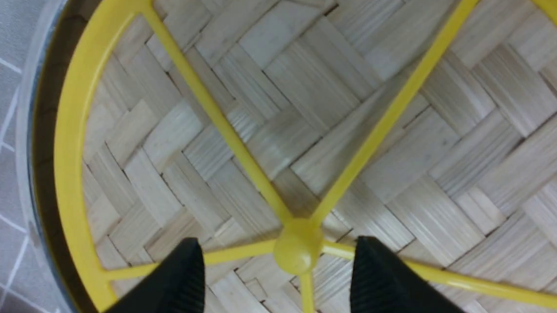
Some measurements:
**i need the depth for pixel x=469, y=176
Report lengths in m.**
The camera is 0.146 metres from pixel x=469, y=176.

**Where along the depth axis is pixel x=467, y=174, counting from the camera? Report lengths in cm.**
Roughly 14.7 centimetres.

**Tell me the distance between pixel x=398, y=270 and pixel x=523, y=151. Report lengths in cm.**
Roughly 7.4 centimetres.

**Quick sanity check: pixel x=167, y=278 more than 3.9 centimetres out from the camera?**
Yes

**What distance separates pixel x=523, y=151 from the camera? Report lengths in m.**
0.142 metres from the camera.

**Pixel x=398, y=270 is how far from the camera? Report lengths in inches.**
Estimated at 3.8 inches.

